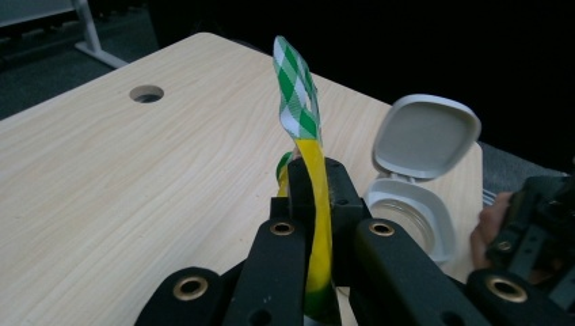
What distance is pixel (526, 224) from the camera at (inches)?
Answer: ~7.7 in
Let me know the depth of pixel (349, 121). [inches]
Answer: ~19.6 in
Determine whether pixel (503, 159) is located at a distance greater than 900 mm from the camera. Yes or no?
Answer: yes
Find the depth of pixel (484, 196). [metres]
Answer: ~1.395 m
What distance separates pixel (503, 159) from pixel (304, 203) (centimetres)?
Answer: ~192.2 cm
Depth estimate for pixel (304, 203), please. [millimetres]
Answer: ~83 mm
